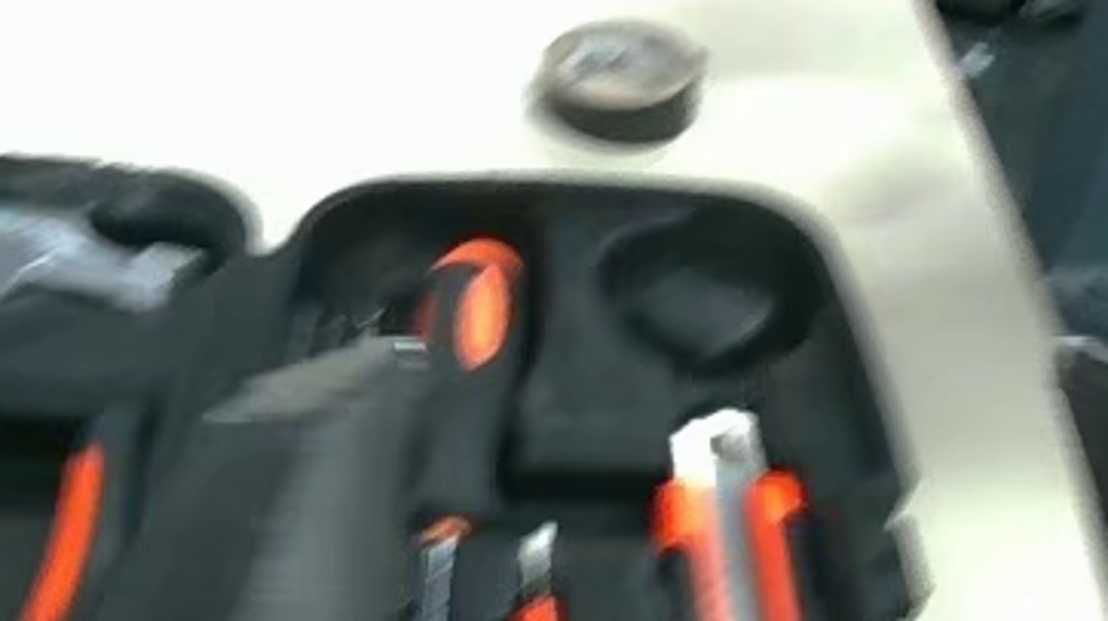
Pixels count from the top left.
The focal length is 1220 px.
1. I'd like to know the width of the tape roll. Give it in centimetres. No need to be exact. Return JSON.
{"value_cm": 5}
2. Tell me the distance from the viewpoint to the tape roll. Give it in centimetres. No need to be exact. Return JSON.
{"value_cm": 40}
